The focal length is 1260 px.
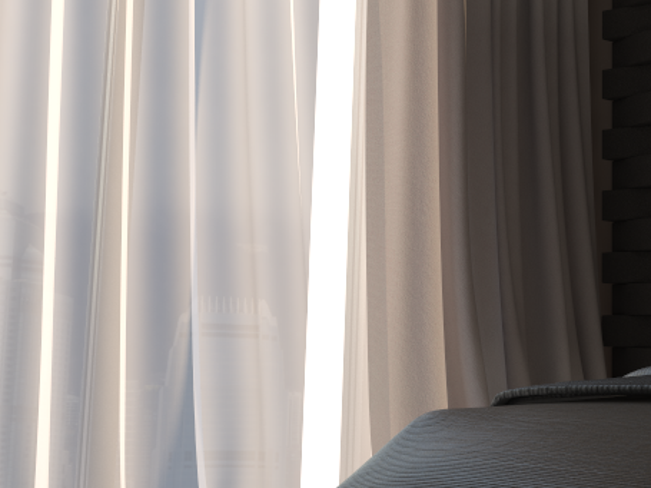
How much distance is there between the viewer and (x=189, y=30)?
9.92 feet

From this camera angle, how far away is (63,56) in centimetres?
291

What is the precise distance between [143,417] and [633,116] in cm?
182

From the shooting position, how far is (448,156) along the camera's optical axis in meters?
3.58

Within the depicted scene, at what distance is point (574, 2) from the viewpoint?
13.4 feet

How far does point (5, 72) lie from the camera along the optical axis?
276 centimetres

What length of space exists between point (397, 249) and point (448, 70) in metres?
0.54

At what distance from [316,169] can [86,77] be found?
0.73 metres

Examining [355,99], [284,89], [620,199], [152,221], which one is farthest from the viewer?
[620,199]

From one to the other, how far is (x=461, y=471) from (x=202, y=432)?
1.82 m

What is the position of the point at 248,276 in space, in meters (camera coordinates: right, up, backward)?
(-0.18, -0.08, -3.17)

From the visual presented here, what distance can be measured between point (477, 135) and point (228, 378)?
1077mm

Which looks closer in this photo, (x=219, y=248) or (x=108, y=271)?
(x=108, y=271)

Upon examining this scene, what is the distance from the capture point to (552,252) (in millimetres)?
3780

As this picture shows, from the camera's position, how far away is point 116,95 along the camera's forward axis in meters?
2.88

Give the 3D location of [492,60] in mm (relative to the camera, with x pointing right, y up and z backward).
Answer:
(506, 554, -3774)

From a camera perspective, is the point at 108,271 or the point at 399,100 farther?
the point at 399,100

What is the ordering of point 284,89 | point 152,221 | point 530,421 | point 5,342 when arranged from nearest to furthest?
point 530,421 → point 5,342 → point 152,221 → point 284,89

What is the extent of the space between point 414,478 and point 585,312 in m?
2.68

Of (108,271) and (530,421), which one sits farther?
(108,271)

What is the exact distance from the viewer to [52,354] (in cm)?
289

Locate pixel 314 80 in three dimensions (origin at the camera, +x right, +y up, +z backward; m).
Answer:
(-0.03, 0.44, -3.38)

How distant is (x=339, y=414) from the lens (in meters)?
3.42
